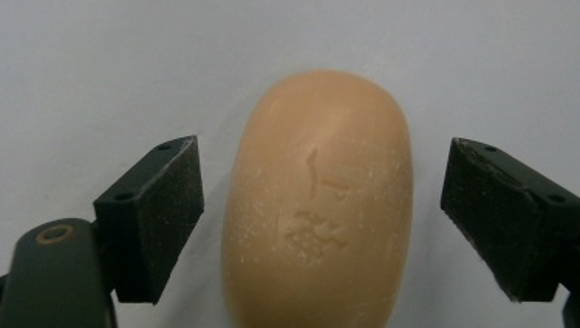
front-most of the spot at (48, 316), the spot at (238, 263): The spot at (48, 316)
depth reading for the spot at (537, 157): 124 mm
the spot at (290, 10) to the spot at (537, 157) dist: 112 mm
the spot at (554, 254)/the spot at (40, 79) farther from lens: The spot at (40, 79)
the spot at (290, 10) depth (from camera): 135 mm
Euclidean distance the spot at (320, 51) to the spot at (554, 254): 100 mm
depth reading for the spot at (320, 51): 132 mm
